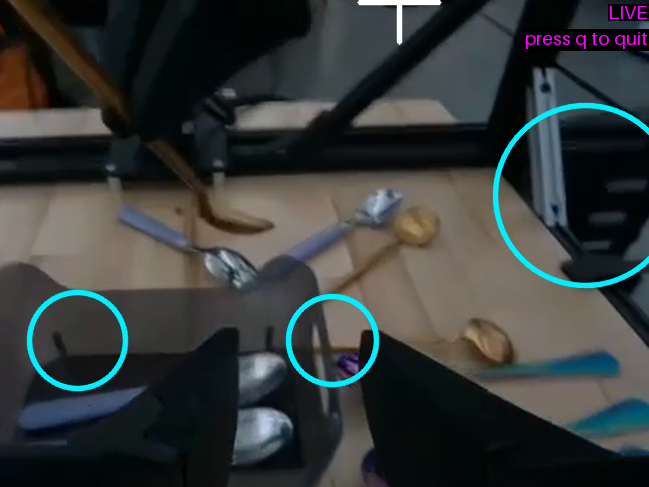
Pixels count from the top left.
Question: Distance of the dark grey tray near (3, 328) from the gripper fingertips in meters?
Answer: Around 0.247 meters, I'd say.

